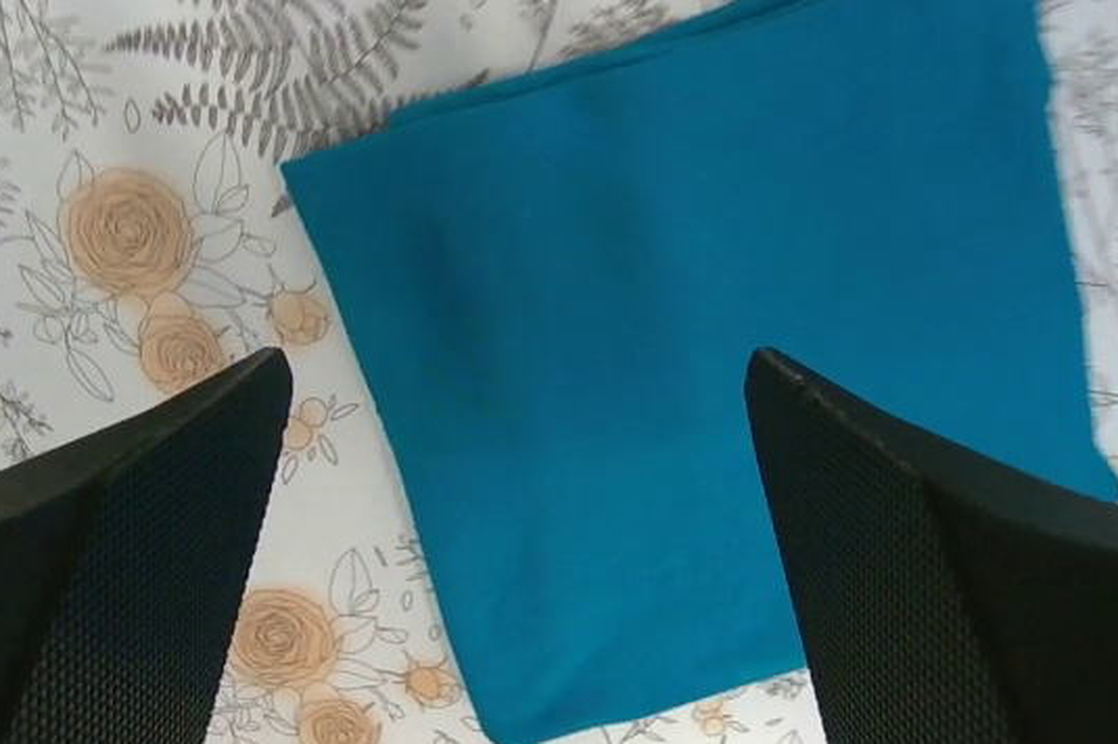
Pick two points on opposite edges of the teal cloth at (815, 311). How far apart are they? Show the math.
True span ≈ 21.7 cm
Edges: (398, 458), (1065, 225)
Span in pixels = √((1065 − 398)² + (458 − 225)²) = 707 px
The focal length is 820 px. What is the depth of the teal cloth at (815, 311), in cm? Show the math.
Distance from the camera = focal length × true span / span in pixels = 820 × 21.7 / 707 = 25.2 cm
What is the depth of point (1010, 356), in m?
0.25
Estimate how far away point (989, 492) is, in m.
0.08
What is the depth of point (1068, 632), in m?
0.06
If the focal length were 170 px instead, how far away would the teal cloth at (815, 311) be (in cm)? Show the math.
Distance from the camera = focal length × true span / span in pixels = 170 × 21.7 / 707 = 5.2 cm
